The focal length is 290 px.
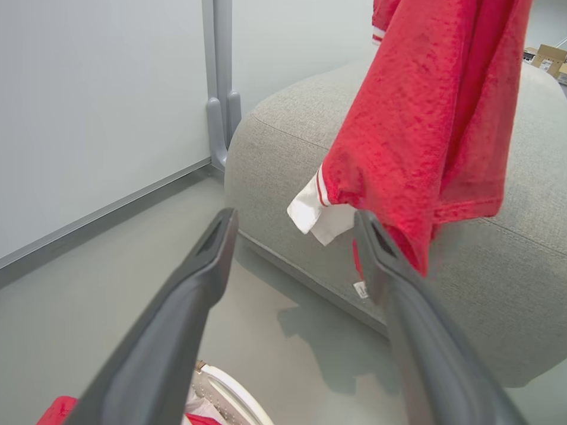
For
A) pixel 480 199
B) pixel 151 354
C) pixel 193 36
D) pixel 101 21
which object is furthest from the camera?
pixel 193 36

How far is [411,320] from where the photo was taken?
0.069 meters

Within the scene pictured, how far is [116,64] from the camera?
49.7 centimetres

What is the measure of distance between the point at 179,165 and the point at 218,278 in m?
0.706

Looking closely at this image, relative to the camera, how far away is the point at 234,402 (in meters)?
0.337

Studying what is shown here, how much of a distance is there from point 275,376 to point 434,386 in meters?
0.490

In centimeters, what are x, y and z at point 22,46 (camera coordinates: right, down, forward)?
(-37.1, -23.6, 38.6)

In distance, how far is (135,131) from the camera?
59.1cm

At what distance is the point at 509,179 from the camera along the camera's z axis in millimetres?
339

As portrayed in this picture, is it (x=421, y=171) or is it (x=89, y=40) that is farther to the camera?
(x=89, y=40)

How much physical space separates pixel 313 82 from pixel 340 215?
12.60 inches

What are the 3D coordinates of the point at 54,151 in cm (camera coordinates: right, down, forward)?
(-39.5, -10.6, 49.0)

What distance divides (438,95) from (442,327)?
0.185 metres

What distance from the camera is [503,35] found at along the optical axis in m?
0.176

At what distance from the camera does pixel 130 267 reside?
60.4 cm

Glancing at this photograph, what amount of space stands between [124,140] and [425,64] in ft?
1.885

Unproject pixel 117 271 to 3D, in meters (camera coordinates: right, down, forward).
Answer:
(-0.339, 0.120, 0.595)

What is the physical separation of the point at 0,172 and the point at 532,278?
0.745 meters

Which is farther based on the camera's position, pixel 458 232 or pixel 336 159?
pixel 458 232

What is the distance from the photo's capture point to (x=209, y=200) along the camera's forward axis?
785 mm

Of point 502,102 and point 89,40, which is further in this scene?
point 89,40

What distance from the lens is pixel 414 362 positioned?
2.50 inches

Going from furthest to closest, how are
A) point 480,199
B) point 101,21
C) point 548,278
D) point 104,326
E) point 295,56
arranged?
point 295,56, point 104,326, point 101,21, point 548,278, point 480,199
